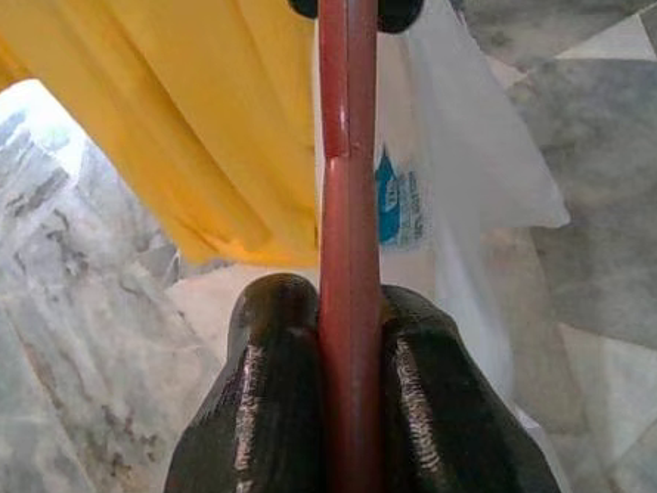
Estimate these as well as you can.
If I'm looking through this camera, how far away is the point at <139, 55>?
59.2 centimetres
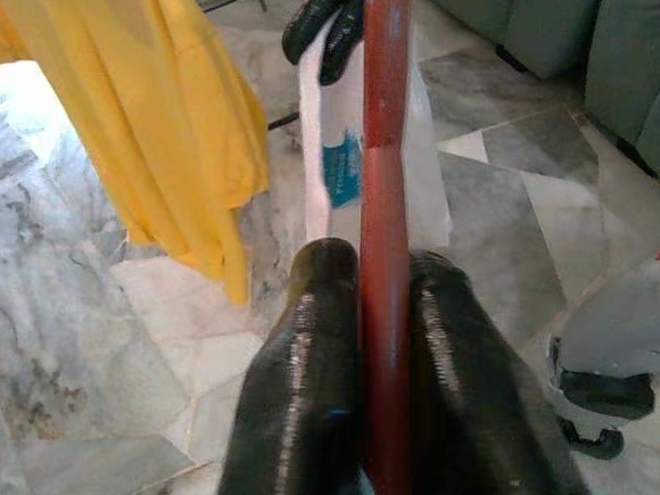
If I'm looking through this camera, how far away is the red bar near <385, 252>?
7.3 centimetres
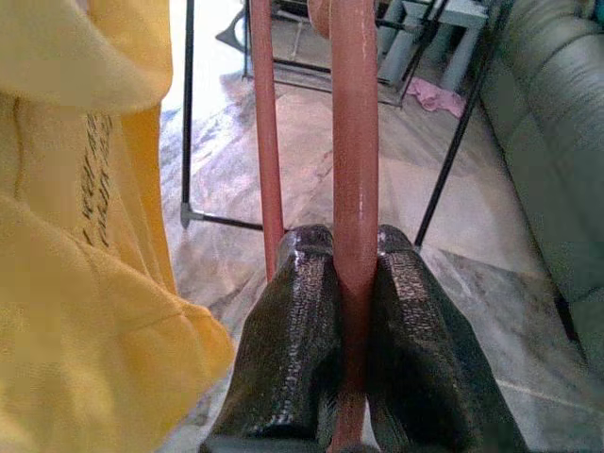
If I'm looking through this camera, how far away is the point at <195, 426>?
67.6 centimetres
